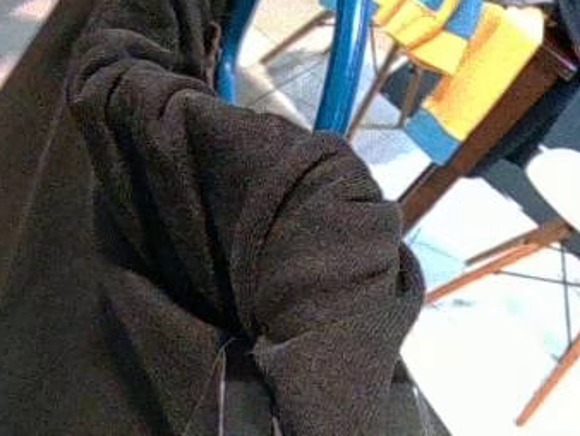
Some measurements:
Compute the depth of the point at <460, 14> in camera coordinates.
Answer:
The camera sees the point at <460, 14> at a depth of 36.3 inches.
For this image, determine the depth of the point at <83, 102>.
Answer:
The point at <83, 102> has a depth from the camera of 4.7 inches.
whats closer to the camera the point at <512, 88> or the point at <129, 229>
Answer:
Weighing the point at <512, 88> against the point at <129, 229> for camera distance, the nearer is the point at <129, 229>.
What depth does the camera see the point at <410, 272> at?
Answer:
The point at <410, 272> appears at a camera distance of 3.4 inches.
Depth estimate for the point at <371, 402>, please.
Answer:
From where the picture was taken, the point at <371, 402> is about 2.9 inches away.
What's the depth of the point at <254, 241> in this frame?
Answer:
Along the camera's viewing axis, the point at <254, 241> is 3.7 inches out.
